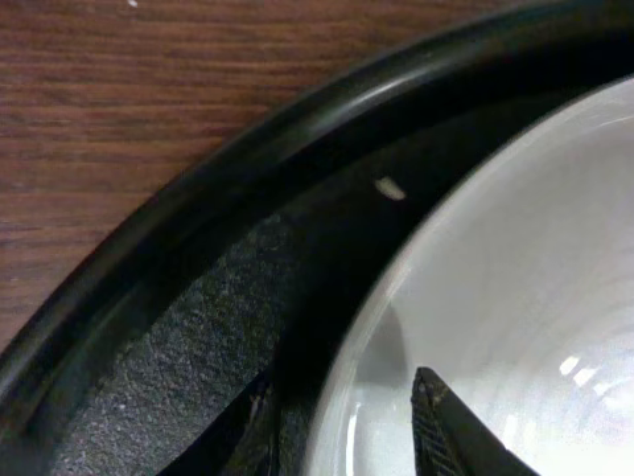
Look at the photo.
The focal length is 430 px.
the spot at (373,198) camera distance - 10 cm
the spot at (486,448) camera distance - 6 cm
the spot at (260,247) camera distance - 9 cm
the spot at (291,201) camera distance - 9 cm
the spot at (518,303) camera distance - 10 cm
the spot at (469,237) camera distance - 10 cm
